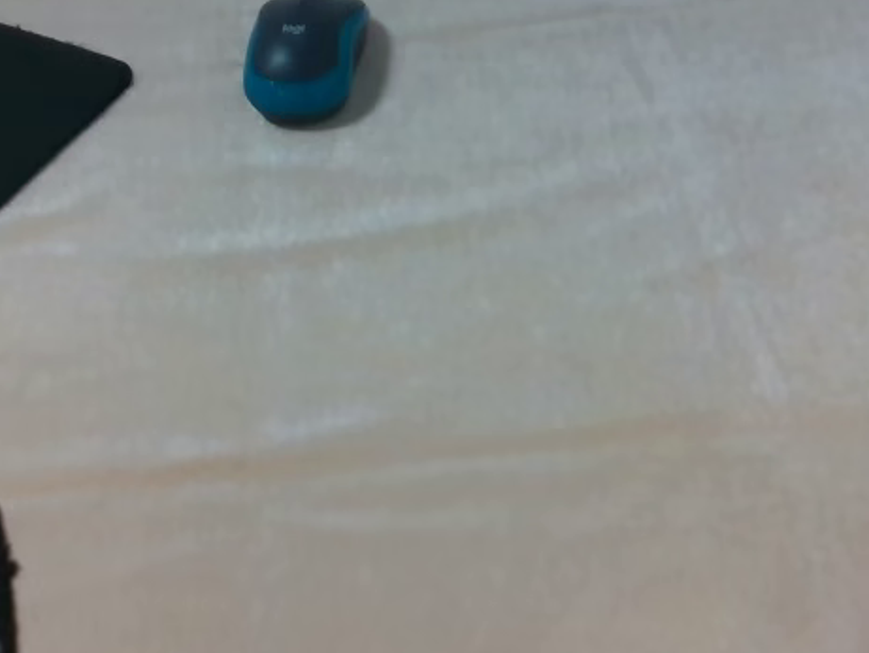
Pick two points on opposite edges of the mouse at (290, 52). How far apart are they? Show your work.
Real span ~ 5.4 cm
Endpoints: (249, 40), (353, 72)
Apparent span = sqrt((353 - 249)**2 + (72 - 40)**2) = 109 px
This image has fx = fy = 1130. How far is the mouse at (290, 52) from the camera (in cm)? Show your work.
Distance from the camera = focal length * real span / apparent span = 1130 * 5.4 / 109 = 56.0 cm
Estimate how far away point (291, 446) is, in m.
0.436
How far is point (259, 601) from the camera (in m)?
0.394
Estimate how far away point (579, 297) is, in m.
0.474
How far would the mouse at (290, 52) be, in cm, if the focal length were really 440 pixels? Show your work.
Distance from the camera = focal length * real span / apparent span = 440 * 5.4 / 109 = 21.8 cm
